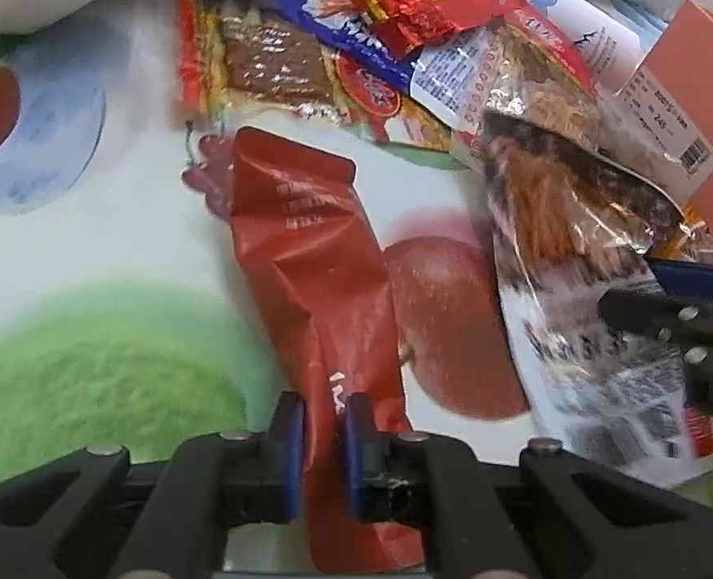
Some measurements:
Depth estimate for the spot at pixel (400, 490), please.
Options: 5.8 cm | 16.0 cm | 9.7 cm

9.7 cm

Depth estimate for the spot at pixel (5, 84), please.
Options: 10.4 cm | 20.4 cm | 40.1 cm

20.4 cm

Depth estimate for the spot at pixel (560, 412), please.
Options: 37.0 cm | 22.1 cm

22.1 cm

Depth estimate for the spot at pixel (587, 548), please.
Options: 3.9 cm | 1.3 cm | 2.2 cm | 6.9 cm

6.9 cm

Depth estimate for the spot at pixel (289, 25), please.
Options: 120.6 cm | 30.0 cm | 60.1 cm

30.0 cm

Depth estimate for the spot at pixel (328, 406), please.
Options: 14.5 cm | 24.9 cm

14.5 cm

